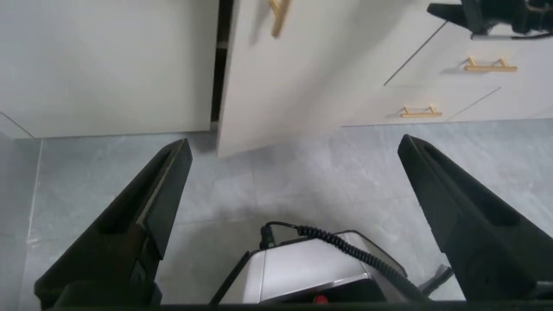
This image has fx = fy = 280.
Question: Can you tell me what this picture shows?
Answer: It shows a robot's view of white cabinets with gold-coloured handles above a grey tiled floor, with dark gripper fingers at the sides.

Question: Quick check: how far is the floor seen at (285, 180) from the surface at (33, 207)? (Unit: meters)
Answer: About 0.656 m.

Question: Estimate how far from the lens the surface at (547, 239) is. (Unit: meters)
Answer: 0.074 m.

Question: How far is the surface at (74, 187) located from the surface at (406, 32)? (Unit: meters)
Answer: Estimated: 0.845 m.

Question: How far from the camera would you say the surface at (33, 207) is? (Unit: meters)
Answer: The depth is 0.667 m.

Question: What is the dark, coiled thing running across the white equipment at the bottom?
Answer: It is a coiled black cable.

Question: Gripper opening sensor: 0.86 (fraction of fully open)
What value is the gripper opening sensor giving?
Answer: The gripper opening sensor reads 0.86 of fully open.

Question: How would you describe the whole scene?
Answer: White cabinet doors and drawers run across the top of the view, and one of the doors stands slightly open. Below them is a grey tiled floor. Two dark gripper fingers reach in from the left and right, and a white and black piece of equipment with a coiled cable sits at the bottom.

